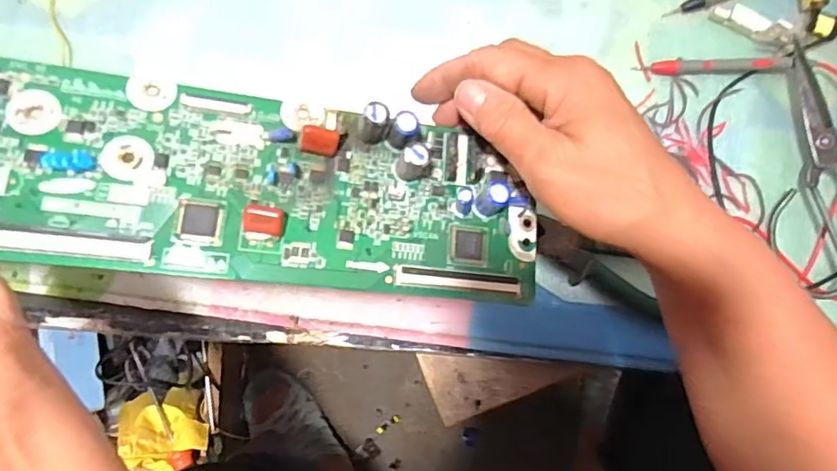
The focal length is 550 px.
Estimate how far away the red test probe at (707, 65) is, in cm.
43.9
